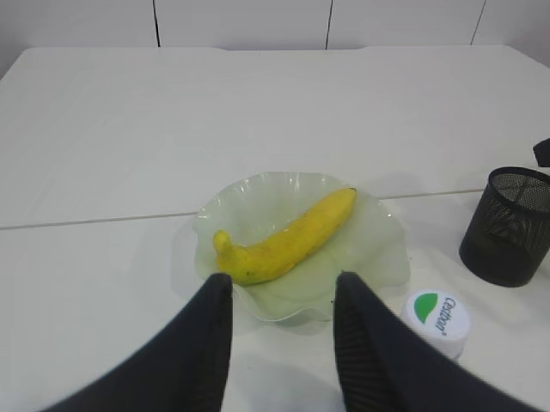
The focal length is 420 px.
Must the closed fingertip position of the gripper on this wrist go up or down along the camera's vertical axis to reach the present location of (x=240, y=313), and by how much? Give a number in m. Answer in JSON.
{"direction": "down", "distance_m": 0.084}

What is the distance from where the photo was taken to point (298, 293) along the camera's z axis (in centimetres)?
43.5

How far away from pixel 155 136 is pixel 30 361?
38.8cm

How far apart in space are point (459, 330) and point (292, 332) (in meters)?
0.22

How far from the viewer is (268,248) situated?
435mm

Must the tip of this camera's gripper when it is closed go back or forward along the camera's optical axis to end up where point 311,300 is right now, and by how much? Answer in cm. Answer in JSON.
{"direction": "forward", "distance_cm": 30.9}

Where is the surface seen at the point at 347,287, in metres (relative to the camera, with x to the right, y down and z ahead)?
(0.018, 0.024, 0.106)

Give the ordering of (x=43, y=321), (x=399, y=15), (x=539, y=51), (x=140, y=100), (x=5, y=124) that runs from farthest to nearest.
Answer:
(x=539, y=51)
(x=399, y=15)
(x=140, y=100)
(x=5, y=124)
(x=43, y=321)

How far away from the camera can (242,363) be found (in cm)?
37.3

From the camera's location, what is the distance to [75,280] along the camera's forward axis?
0.44 metres

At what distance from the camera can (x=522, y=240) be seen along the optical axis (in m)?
0.42

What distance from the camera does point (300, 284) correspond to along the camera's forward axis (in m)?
0.44

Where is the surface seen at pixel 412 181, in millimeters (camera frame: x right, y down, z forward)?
(199, -15, 614)

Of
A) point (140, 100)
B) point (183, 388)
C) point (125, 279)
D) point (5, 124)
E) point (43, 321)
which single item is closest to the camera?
point (183, 388)

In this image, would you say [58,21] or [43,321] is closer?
[43,321]

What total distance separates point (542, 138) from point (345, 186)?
45.8cm

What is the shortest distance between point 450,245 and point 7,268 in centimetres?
49.5

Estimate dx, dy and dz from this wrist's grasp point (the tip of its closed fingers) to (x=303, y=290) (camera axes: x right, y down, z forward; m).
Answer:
(0.026, 0.067, 0.318)

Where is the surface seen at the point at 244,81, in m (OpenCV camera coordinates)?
(-0.063, -0.224, 0.860)

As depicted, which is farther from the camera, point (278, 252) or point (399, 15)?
point (399, 15)

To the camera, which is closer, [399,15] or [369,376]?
[369,376]

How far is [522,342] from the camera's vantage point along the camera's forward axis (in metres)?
0.41

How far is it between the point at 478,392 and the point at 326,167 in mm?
570

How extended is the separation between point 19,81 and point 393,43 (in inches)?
33.43

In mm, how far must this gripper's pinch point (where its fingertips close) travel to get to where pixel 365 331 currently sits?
38

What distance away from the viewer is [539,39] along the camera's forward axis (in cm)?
116.4

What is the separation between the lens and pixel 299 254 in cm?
44.7
